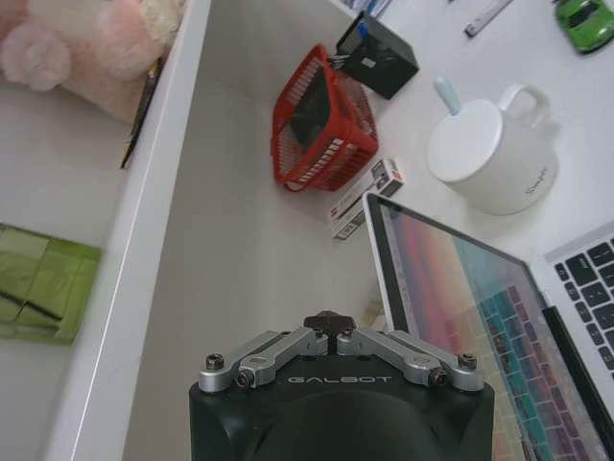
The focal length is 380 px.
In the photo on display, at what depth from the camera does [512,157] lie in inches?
12.71

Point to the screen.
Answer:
(460, 317)

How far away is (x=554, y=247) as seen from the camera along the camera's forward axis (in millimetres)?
336

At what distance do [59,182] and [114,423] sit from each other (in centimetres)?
42.9

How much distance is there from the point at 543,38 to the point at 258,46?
0.502 meters

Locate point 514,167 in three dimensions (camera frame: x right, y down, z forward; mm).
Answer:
(180, -61, 329)

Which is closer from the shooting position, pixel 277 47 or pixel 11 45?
pixel 11 45

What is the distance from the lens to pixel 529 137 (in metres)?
0.334

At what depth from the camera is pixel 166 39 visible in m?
0.412

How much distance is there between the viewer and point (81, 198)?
19.43 inches

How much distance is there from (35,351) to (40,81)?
0.311 meters

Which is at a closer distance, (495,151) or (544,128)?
(495,151)

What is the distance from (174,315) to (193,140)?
0.991 ft

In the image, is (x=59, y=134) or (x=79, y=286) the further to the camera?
(x=59, y=134)

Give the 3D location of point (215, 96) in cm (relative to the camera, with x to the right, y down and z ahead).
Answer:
(-18.0, -26.7, 71.6)

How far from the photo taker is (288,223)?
0.662 meters

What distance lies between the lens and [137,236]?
0.698 ft

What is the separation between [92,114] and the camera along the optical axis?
540 mm
